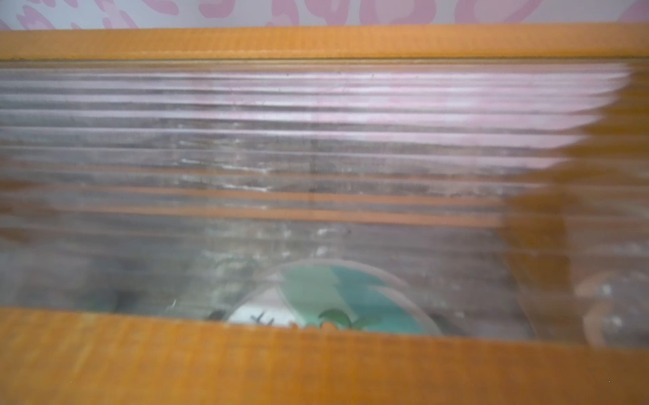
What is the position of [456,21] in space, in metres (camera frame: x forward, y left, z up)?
(0.244, -0.145, 0.183)

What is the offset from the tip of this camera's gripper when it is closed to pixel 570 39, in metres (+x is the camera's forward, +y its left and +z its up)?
(0.005, -0.109, 0.118)

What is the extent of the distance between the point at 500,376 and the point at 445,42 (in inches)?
4.63

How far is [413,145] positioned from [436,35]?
0.208 feet

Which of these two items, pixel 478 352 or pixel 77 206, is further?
pixel 77 206

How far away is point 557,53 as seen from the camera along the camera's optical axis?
98mm

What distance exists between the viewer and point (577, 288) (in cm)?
6.0

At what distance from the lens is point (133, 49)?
111mm

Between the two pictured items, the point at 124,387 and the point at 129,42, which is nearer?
the point at 124,387

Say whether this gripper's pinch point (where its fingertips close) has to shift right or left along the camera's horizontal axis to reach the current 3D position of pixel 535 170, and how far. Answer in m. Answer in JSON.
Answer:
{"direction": "right", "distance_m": 0.069}

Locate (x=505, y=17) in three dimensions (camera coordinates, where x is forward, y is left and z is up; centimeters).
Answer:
(23.3, -18.9, 17.9)

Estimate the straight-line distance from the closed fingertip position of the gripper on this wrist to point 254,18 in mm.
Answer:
339

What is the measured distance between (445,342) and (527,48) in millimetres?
124

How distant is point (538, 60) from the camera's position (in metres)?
0.099

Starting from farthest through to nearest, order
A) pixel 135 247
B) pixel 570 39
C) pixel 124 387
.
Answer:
pixel 570 39 → pixel 135 247 → pixel 124 387

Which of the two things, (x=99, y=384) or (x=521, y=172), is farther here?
(x=521, y=172)

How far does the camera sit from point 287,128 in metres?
0.081

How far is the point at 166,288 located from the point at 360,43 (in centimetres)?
11.8

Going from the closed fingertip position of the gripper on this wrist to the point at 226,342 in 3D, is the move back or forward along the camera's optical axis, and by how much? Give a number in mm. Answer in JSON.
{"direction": "back", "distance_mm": 51}

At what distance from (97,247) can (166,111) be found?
0.160 ft

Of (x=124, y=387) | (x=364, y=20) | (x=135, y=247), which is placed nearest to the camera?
(x=124, y=387)

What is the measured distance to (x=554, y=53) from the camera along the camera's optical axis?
0.098 metres

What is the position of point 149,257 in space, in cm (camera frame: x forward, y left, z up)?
(7.2, 5.5, -1.6)

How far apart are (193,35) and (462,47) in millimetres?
128

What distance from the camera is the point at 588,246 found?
6.2cm

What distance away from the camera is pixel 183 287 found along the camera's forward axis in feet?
0.227

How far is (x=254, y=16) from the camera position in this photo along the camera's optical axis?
28.3 centimetres
